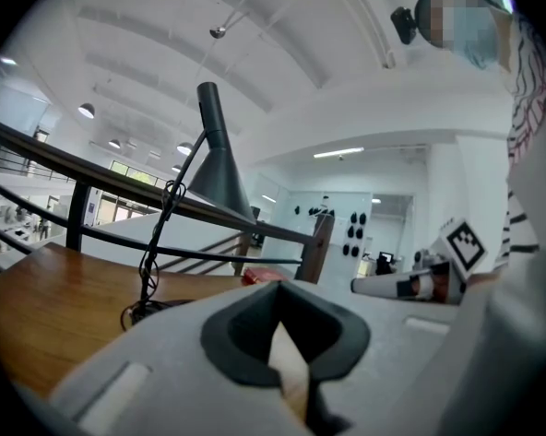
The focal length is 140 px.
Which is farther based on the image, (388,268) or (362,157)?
(388,268)

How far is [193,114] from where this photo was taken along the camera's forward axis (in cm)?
345.8

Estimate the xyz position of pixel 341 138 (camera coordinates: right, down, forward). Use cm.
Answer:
(83.5, -96.0, 143.7)

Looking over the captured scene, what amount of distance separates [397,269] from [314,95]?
21.030ft

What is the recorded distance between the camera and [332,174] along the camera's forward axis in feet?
12.205

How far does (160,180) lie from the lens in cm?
564.4

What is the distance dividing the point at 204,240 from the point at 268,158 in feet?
6.060

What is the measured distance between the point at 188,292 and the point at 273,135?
2987 mm

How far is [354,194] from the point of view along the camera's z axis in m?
3.234

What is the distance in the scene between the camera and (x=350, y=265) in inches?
115.29

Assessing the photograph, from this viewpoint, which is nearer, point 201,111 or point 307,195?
point 201,111

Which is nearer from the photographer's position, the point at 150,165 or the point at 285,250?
the point at 285,250

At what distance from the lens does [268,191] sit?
4.734m

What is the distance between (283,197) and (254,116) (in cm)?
267.8

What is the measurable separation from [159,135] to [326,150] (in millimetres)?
7186

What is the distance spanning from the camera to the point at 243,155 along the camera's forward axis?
3.478 metres

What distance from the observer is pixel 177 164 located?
5810 mm

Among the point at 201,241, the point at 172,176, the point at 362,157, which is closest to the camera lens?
the point at 201,241

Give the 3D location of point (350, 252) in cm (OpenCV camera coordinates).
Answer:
(183.8, 82.2, 300.0)

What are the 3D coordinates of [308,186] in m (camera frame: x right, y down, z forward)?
(1.115, -0.983, 4.209)

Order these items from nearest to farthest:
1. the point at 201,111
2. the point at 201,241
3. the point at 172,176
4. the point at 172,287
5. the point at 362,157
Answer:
1. the point at 201,111
2. the point at 172,287
3. the point at 201,241
4. the point at 362,157
5. the point at 172,176

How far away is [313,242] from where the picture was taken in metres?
1.305

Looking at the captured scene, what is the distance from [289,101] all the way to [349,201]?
288.0 centimetres
